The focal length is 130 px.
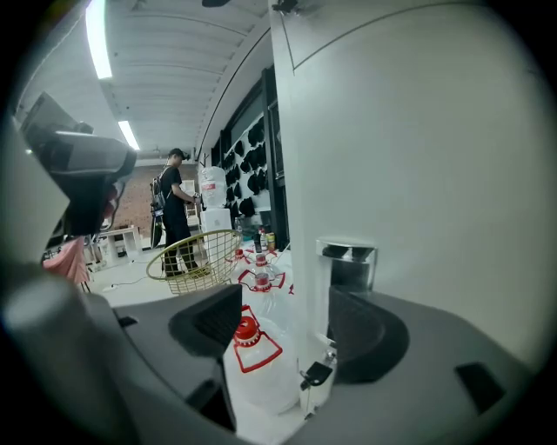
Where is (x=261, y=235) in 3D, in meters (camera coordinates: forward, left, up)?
(1.315, 0.219, -0.163)

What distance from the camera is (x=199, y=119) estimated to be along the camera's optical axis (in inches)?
86.65

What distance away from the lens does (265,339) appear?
285 mm

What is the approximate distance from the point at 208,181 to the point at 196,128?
254.5 cm

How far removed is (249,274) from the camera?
62.6 cm

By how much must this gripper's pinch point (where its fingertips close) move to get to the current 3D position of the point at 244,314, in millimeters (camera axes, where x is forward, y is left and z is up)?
(276, 127, -270)

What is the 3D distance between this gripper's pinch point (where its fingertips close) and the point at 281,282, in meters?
0.516

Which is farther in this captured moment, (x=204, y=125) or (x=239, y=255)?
(x=204, y=125)

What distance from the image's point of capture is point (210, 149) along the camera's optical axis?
3.176m

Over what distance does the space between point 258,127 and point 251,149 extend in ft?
1.091

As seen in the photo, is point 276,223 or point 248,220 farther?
point 248,220

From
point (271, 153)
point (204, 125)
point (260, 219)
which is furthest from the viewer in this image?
point (204, 125)

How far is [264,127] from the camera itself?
123.7cm

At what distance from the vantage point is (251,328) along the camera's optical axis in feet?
0.914

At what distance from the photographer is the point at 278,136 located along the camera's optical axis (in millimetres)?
1186

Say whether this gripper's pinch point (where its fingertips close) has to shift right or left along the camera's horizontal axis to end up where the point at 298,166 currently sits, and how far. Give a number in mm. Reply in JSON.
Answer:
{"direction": "right", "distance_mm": 22}

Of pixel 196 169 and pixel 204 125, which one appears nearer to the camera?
pixel 204 125

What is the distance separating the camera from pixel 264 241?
4.284 ft

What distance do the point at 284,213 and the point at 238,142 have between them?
57.63 inches

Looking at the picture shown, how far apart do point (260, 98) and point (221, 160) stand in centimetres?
152.6

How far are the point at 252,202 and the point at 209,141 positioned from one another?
2456 millimetres

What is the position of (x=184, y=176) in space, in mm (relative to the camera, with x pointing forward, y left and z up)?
(3510, 3180, 1417)

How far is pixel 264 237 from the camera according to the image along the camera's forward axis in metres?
1.314

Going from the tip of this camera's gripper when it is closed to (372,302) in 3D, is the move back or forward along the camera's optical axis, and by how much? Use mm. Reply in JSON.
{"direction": "back", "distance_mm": 58}

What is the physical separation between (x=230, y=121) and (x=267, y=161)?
187.6cm

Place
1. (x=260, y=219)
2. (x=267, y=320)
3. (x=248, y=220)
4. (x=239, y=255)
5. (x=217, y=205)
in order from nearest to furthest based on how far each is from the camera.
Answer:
(x=267, y=320)
(x=239, y=255)
(x=217, y=205)
(x=260, y=219)
(x=248, y=220)

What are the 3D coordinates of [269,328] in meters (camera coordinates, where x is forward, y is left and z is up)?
(0.331, 0.042, -0.330)
